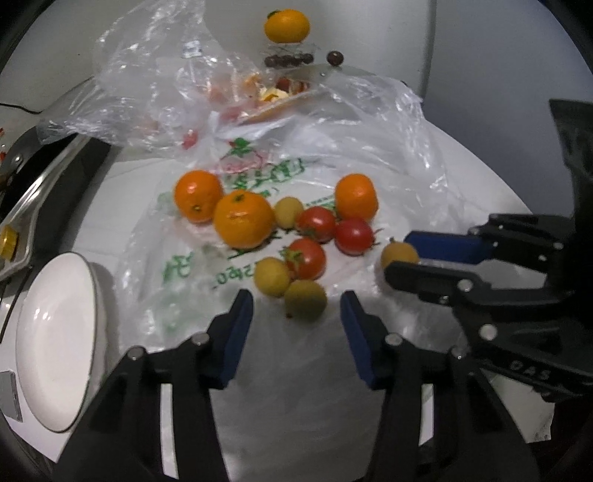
Could you check if the large orange at pixel (357, 200) is to the left or right of the fruit at pixel (198, 191) in this image? -> Right
Estimate the width of the large orange at pixel (357, 200): is it below 2 cm? -> No
